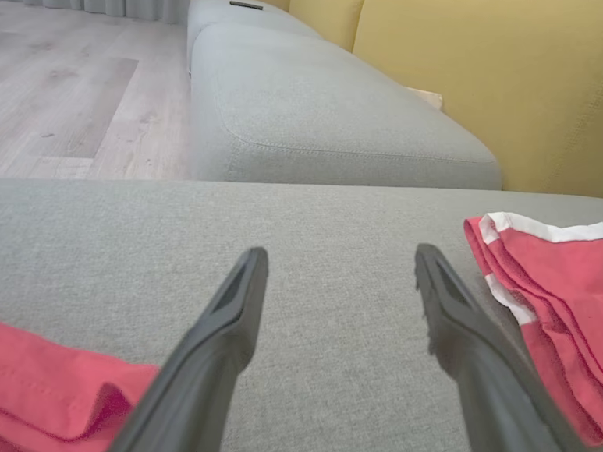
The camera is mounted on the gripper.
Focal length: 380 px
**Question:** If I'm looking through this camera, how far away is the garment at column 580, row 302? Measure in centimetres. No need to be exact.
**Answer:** Approx. 20cm.

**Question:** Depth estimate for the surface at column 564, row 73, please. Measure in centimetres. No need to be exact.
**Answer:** Approx. 63cm.

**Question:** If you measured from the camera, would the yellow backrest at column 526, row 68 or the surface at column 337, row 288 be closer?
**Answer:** The surface at column 337, row 288.

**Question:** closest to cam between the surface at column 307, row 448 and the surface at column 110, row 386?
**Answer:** The surface at column 110, row 386.

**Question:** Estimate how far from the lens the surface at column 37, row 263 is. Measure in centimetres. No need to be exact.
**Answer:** Approx. 24cm.

